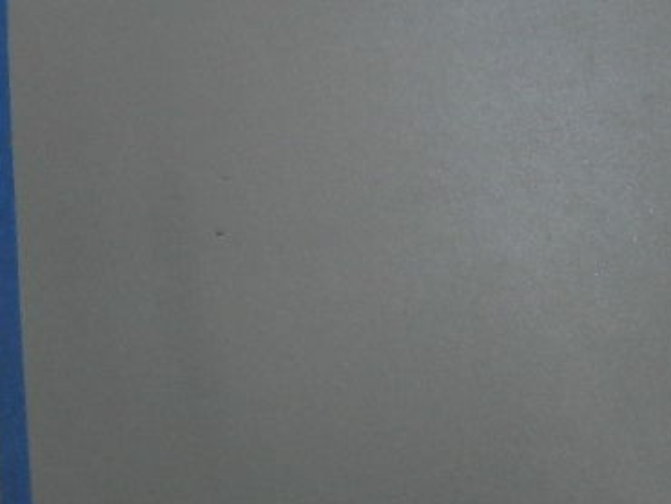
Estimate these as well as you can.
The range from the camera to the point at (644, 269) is 26.0 cm.
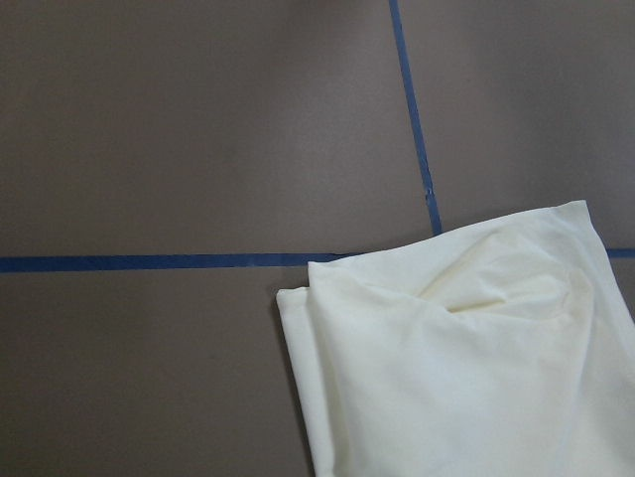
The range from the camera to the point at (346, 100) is 41.4 cm.
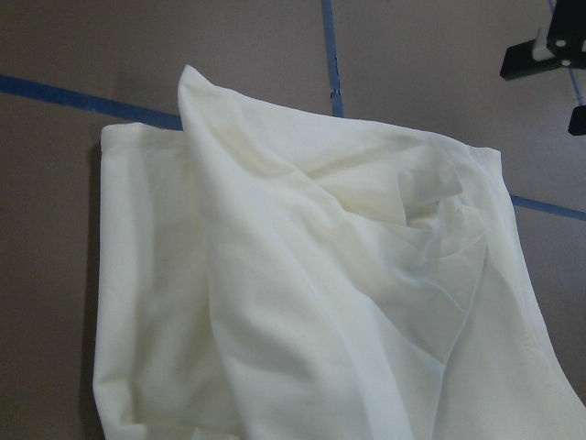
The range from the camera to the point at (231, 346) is 20.9 cm.
